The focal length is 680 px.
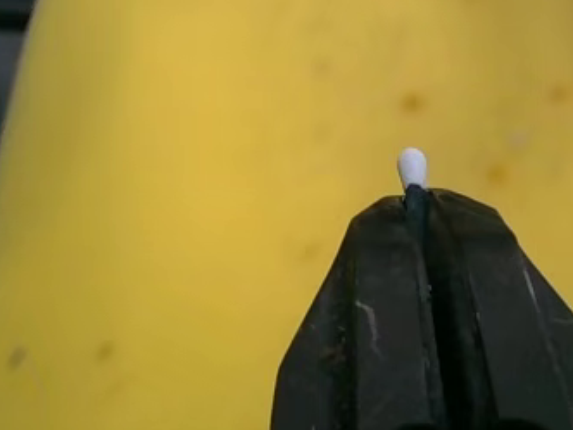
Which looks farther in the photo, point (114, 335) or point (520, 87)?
point (520, 87)

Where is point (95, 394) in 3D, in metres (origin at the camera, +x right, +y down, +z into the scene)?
(-0.036, 0.034, 0.140)

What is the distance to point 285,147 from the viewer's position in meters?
0.17

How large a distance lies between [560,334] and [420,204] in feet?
0.09

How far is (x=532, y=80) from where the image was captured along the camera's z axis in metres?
0.19

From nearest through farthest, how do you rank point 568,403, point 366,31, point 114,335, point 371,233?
point 568,403 → point 371,233 → point 114,335 → point 366,31

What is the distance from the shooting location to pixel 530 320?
0.07m

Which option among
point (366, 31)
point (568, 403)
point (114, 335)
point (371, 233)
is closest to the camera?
point (568, 403)

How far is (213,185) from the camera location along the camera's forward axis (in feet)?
0.52

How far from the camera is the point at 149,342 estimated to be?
0.14 metres

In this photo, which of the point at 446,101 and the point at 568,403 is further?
the point at 446,101

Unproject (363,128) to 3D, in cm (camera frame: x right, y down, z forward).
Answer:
(2.0, -2.2, 17.1)

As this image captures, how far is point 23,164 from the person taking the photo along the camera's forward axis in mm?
154

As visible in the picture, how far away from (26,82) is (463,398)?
0.13 meters

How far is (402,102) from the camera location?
17.6 centimetres

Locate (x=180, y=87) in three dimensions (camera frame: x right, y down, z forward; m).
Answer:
(-0.025, -0.031, 0.166)

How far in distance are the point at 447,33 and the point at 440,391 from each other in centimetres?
14.4

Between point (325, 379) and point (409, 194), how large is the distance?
0.03 meters

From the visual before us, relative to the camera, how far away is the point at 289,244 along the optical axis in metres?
0.16

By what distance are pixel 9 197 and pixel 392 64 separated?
0.10m

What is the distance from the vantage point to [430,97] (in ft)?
0.58

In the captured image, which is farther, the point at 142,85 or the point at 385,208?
the point at 142,85
